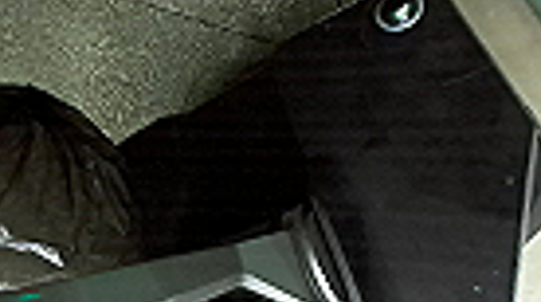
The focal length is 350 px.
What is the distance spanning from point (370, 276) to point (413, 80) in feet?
0.743

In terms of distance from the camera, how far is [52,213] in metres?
0.281

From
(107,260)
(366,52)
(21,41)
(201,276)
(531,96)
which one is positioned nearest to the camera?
(201,276)

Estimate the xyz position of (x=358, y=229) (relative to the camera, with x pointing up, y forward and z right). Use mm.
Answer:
(-89, 402, 99)

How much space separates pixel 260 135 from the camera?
19.22 inches

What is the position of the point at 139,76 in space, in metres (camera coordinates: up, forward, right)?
(0.207, 0.982, -0.365)

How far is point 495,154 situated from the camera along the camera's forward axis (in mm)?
363

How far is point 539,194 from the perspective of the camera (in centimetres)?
35.3

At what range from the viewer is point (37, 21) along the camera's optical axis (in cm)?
122.3

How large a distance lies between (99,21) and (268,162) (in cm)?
90.4

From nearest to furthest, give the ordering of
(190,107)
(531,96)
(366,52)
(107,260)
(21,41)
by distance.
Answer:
1. (107,260)
2. (366,52)
3. (531,96)
4. (190,107)
5. (21,41)

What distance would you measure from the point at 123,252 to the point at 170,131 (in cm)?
26.3

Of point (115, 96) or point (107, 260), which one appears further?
point (115, 96)

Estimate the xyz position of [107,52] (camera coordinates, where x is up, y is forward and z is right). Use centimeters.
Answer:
(29.2, 104.8, -48.4)

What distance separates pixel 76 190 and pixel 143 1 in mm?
877

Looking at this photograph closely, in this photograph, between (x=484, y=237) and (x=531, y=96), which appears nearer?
(x=484, y=237)

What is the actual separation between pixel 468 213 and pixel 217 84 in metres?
0.645

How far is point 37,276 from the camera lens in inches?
10.79

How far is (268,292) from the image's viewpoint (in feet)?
0.945

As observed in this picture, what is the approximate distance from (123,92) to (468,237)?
92.2 cm

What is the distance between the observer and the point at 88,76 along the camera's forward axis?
3.509ft

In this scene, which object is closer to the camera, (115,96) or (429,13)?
(429,13)

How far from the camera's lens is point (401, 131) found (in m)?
0.408
